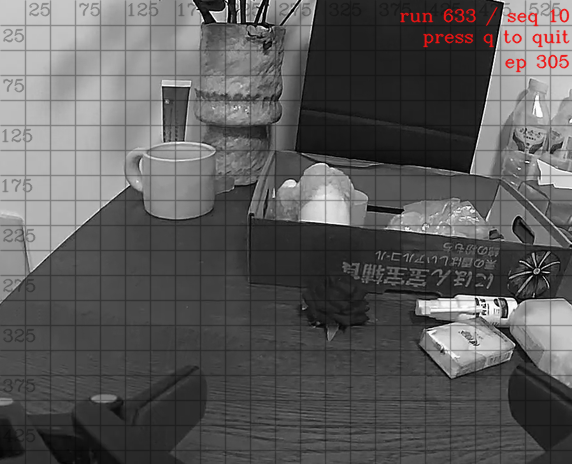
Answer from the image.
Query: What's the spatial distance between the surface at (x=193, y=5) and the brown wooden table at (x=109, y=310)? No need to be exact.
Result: 54 centimeters
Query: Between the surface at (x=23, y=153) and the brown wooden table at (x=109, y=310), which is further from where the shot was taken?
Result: That would be the surface at (x=23, y=153).
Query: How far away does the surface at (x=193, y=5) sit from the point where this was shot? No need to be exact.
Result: The surface at (x=193, y=5) sits about 72 centimeters away.
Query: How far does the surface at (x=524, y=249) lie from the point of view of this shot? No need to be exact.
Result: About 42 centimeters from the camera.
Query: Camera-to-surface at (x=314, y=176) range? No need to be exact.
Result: 49 centimeters or so.
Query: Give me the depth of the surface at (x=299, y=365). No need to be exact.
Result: Close to 35 centimeters.
